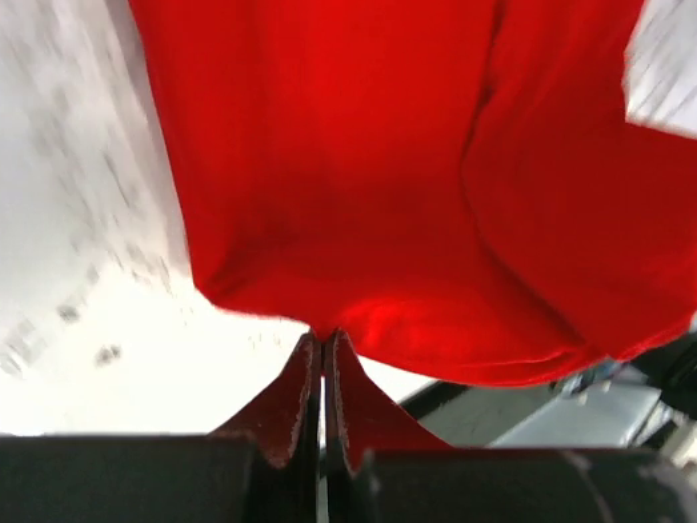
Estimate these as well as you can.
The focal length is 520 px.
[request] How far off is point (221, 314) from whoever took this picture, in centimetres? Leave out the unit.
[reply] 20.9
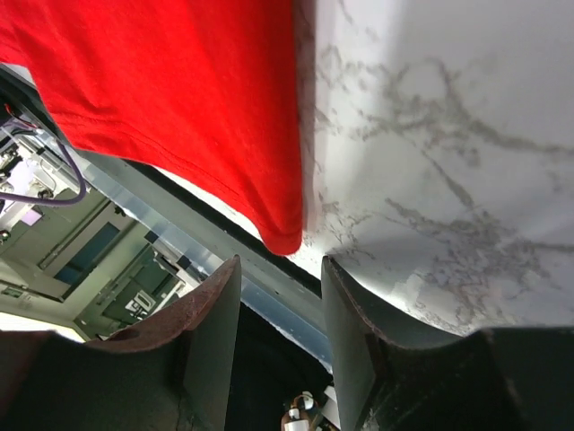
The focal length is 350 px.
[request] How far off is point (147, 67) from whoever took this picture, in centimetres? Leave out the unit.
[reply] 9.6
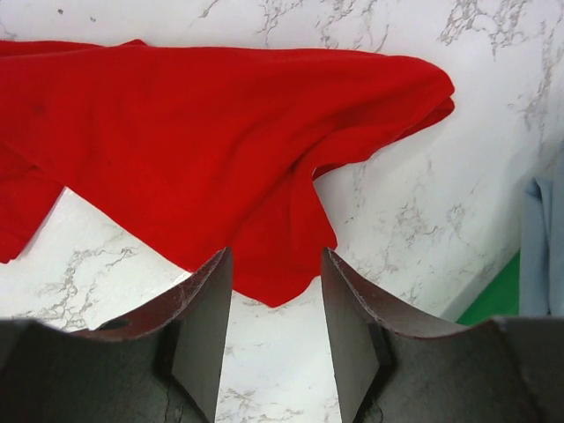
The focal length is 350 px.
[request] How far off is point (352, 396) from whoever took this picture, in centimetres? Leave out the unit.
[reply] 9.0
